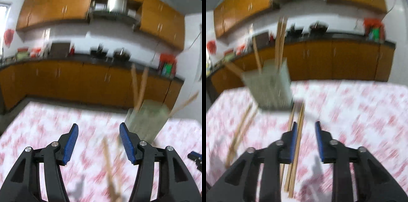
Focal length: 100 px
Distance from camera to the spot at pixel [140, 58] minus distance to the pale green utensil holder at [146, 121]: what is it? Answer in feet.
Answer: about 4.9ft
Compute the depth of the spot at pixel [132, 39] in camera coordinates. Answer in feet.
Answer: about 5.1ft
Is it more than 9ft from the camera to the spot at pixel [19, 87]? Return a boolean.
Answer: false
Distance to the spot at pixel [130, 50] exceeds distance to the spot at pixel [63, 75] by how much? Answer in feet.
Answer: about 1.1ft
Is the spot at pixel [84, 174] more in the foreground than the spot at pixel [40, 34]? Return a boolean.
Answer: true
